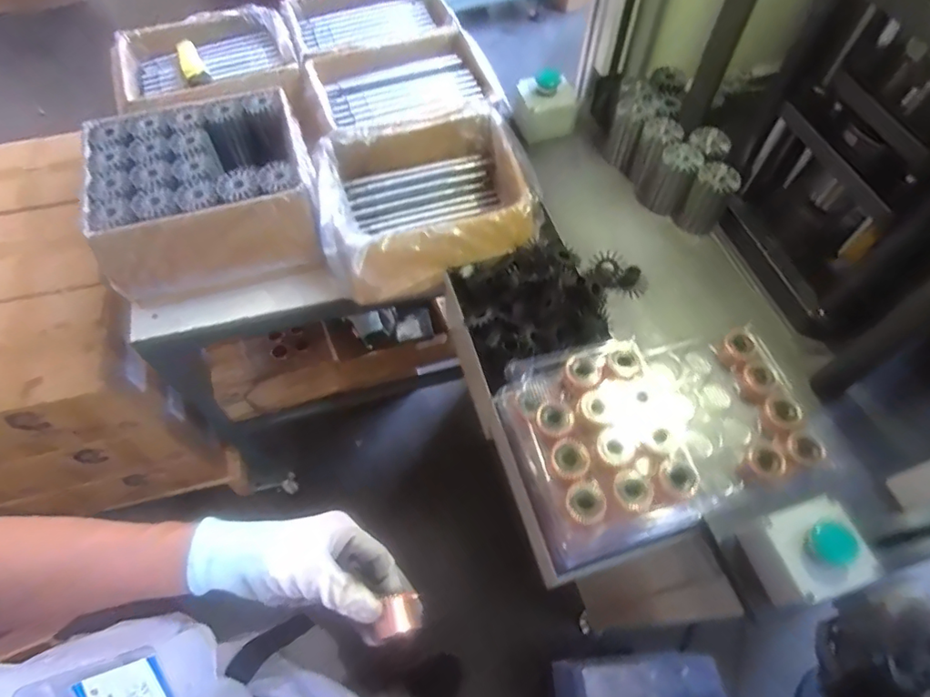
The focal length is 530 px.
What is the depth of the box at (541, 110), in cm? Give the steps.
Endpoints: (545, 68), (545, 141)
Actual span ~ 11.0 cm
Span in pixels = 141 - 68 = 73 px
Distance = focal length * actual span / span in pixels = 530 * 11.0 / 73 = 79.9 cm
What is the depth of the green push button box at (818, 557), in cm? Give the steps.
Endpoints: (760, 580), (856, 529)
Actual span ~ 9.9 cm
Span in pixels = sqrt((856 - 760)**2 + (580 - 529)**2) = 109 px
Distance = focal length * actual span / span in pixels = 530 * 9.9 / 109 = 48.1 cm
